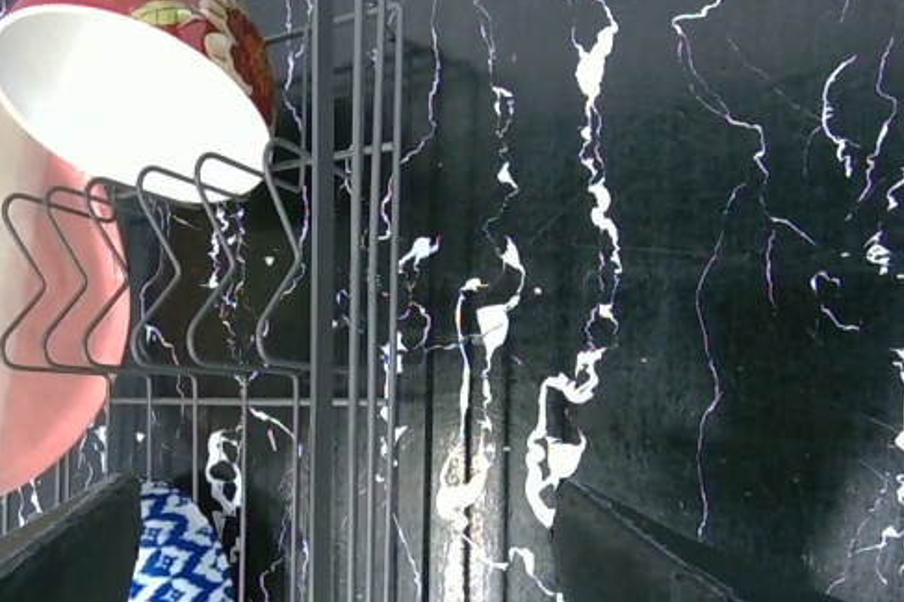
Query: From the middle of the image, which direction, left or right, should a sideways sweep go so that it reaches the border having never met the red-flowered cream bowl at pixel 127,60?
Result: Right
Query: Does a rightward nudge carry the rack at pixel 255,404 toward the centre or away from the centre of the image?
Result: Toward the centre
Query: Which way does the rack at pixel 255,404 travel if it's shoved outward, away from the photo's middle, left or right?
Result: Left
